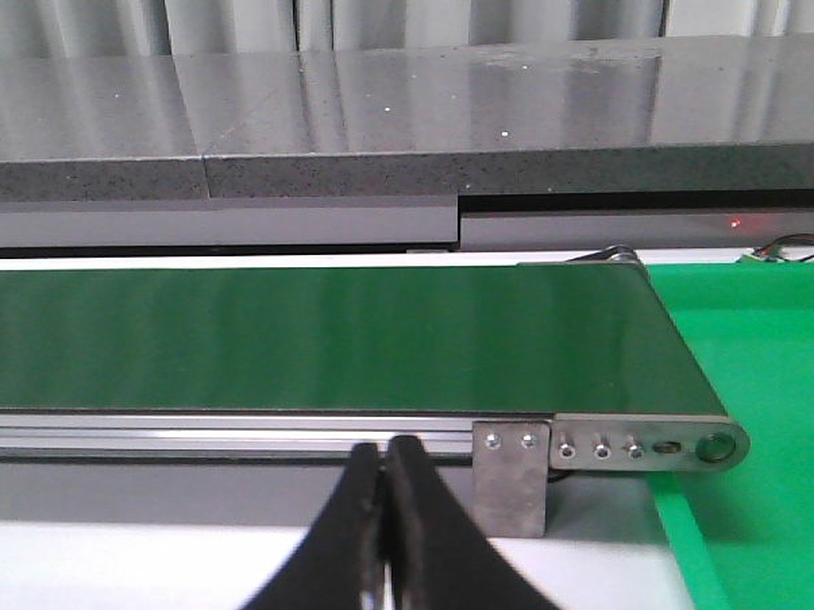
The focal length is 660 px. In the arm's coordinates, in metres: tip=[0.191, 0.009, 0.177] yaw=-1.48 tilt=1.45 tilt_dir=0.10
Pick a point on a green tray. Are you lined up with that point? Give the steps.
Green tray: at (745, 317)
Spot straight below the gripper: below the image
Gap right in the image ≈ 0.249 m
Gap up in the image ≈ 0.334 m
Image right, in the arm's axes = (cos(yaw), sin(yaw)) = (cos(-1.48), sin(-1.48)) = (0.091, -0.996)
Image up, in the arm's axes = (-sin(yaw), cos(yaw)) = (0.996, 0.091)
Move = gap right * image right + gap up * image up = 0.249 * (0.091, -0.996) + 0.334 * (0.996, 0.091) = (0.355, -0.218) m
New position = tip + move = (0.191, 0.009) + (0.355, -0.218) = (0.546, -0.209) m
Length of the move = sqrt(0.355^2 + (-0.218)^2) = 0.417 m
Lined up (within 0.02 m)? 0.417 >= 0.02, so no
